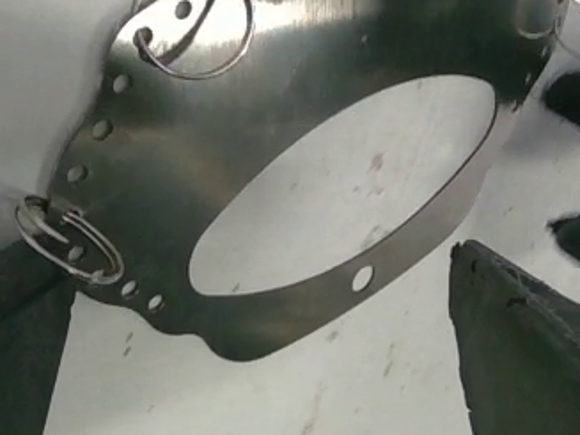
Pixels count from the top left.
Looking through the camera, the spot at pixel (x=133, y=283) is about 7 inches away.
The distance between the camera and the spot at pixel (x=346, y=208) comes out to 8 inches.
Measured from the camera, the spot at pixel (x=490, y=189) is 10 inches away.
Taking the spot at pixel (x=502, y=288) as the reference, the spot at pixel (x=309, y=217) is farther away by 3 inches.
